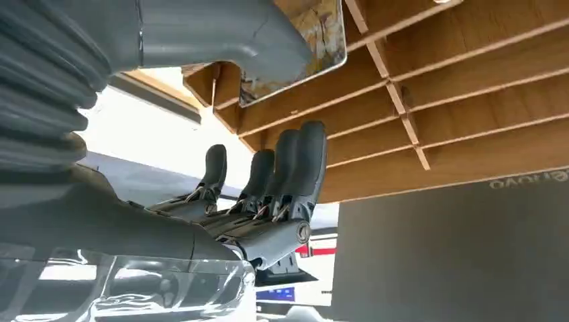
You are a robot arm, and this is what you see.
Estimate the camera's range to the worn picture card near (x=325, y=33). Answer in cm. 11.8 centimeters
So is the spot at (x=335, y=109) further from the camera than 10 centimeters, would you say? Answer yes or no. yes
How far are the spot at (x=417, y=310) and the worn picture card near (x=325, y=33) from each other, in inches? 9.0 inches
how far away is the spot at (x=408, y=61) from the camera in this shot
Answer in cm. 14.3 centimeters
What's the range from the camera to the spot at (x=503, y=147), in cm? 17.5 centimeters
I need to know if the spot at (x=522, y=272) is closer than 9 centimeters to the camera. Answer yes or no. no
